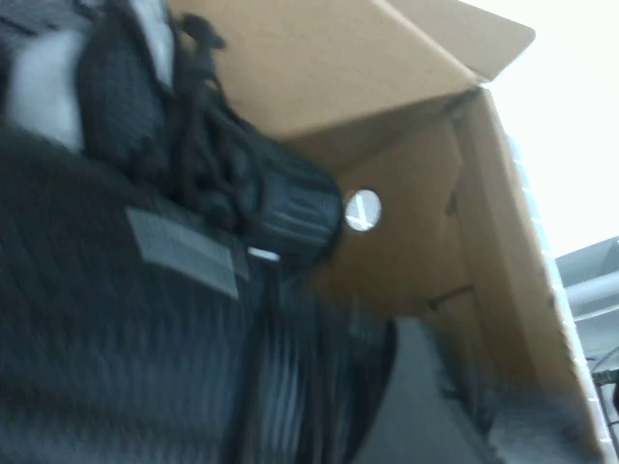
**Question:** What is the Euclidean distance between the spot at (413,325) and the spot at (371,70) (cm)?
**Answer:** About 18.1 cm.

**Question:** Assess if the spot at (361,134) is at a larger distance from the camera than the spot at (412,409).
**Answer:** Yes.

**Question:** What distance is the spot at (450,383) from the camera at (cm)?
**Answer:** About 8.1 cm.

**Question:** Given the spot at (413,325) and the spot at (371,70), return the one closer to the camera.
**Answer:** The spot at (413,325).

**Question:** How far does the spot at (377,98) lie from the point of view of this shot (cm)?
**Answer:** About 28.1 cm.

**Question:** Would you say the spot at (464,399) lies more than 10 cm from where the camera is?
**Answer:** No.

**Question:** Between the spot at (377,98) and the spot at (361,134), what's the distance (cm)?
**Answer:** About 2.8 cm.

